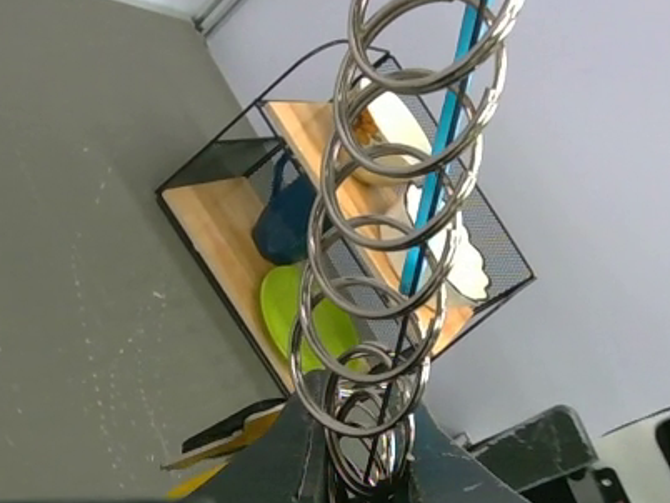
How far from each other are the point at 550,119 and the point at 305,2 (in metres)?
0.392

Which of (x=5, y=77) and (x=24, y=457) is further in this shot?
(x=5, y=77)

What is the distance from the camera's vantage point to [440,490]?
79 mm

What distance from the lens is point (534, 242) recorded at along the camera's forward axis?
0.836 metres

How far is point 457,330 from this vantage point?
654mm

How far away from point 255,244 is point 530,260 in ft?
1.169

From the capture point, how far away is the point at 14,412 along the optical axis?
45.1cm

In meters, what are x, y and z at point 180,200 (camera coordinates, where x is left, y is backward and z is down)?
(0.163, -0.701, -0.053)

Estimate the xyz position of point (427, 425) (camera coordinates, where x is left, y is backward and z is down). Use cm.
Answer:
(-1.5, -10.6, 2.9)

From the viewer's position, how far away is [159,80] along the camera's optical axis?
0.821 m

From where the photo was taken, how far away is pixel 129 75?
77.8 centimetres

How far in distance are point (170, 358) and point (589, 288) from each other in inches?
20.52

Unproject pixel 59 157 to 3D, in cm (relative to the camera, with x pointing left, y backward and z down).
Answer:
(25.6, -62.0, -8.6)

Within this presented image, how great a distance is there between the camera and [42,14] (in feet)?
2.364

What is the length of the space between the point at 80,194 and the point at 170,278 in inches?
4.44

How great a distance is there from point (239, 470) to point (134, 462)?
45.5cm

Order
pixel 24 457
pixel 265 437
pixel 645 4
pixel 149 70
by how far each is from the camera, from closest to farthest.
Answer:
pixel 265 437 < pixel 24 457 < pixel 645 4 < pixel 149 70

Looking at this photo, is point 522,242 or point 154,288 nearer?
point 154,288

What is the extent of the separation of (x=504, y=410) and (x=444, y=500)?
2.826 feet

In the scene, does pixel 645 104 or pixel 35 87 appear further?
pixel 645 104

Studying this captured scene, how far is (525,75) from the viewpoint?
81.1 centimetres

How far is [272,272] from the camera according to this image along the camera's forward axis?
0.722 meters

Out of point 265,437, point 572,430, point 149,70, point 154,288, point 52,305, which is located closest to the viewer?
point 265,437
